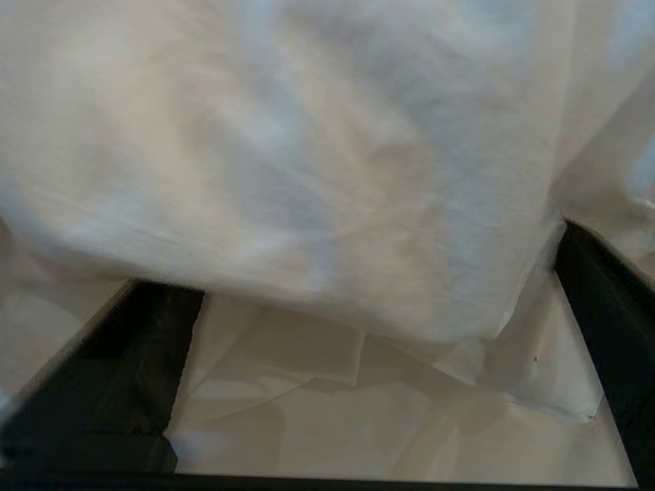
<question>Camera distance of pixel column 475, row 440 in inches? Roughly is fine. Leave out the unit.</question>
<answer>7</answer>
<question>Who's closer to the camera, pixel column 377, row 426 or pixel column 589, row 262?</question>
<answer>pixel column 589, row 262</answer>
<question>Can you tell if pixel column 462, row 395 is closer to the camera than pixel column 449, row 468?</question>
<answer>Yes</answer>
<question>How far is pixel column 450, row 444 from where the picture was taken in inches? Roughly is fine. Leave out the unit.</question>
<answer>7</answer>
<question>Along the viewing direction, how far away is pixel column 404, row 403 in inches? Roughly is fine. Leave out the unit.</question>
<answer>7</answer>
